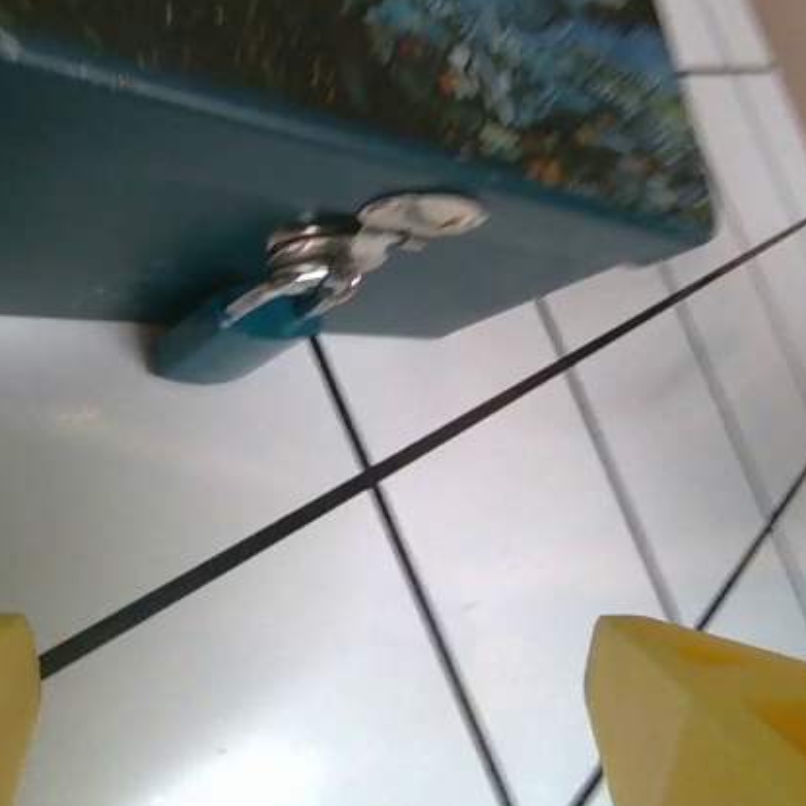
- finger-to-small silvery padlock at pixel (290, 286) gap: 5.9cm.
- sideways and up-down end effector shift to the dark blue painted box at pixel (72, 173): Left: 2.8cm; up: 5.3cm.
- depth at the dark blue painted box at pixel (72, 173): 9.0cm.
